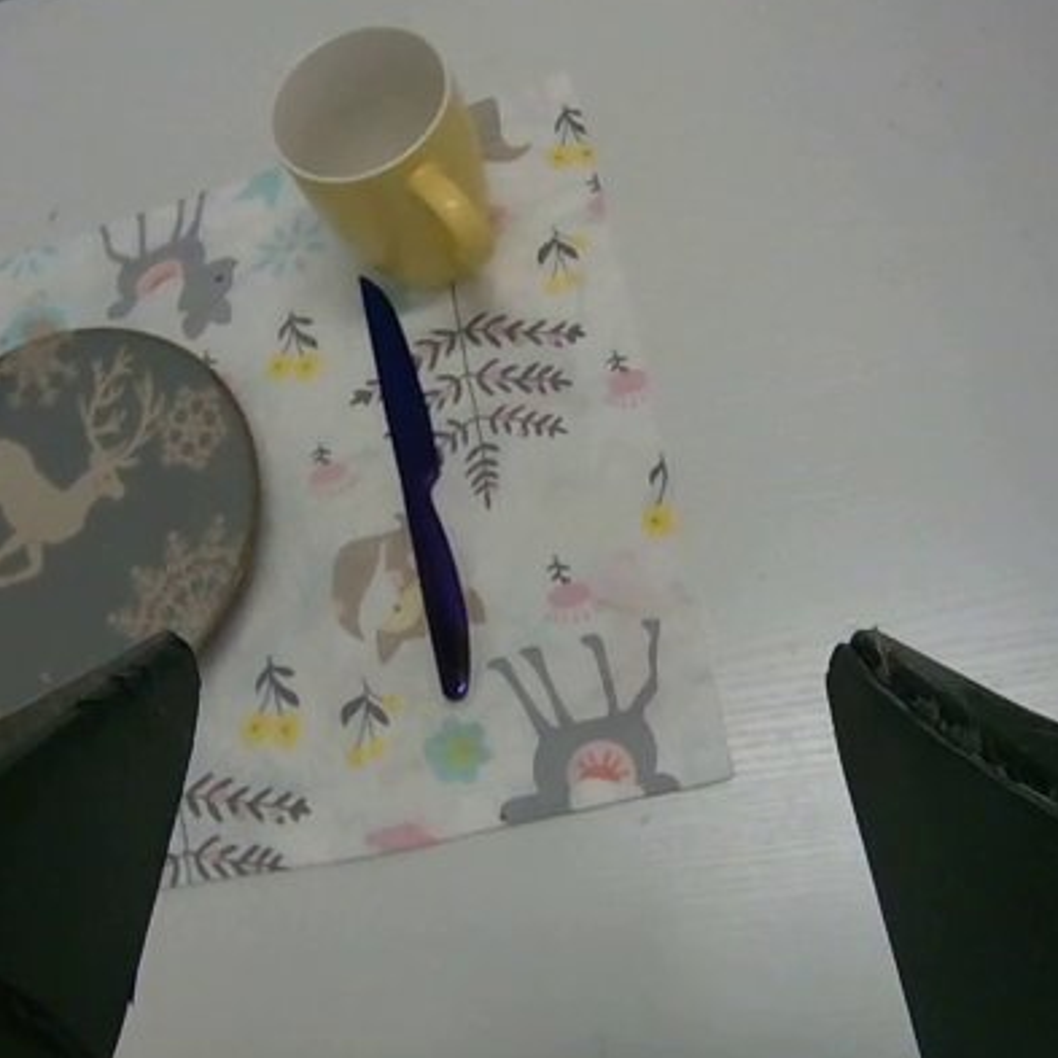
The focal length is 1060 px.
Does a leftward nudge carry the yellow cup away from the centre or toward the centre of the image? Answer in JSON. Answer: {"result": "away from the centre"}
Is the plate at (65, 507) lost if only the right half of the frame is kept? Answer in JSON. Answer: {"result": "yes"}
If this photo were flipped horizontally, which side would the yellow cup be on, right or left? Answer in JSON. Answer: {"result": "right"}
